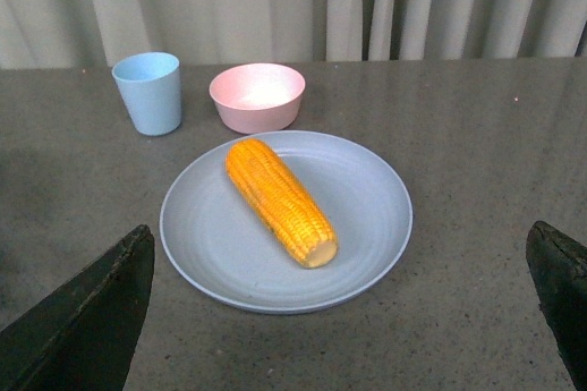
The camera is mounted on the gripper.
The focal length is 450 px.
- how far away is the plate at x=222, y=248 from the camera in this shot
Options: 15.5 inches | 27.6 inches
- 15.5 inches
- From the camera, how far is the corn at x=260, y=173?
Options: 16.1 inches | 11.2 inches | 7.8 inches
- 16.1 inches
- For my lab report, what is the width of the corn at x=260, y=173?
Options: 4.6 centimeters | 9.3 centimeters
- 4.6 centimeters
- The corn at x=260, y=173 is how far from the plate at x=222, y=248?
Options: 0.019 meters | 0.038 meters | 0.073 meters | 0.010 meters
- 0.073 meters
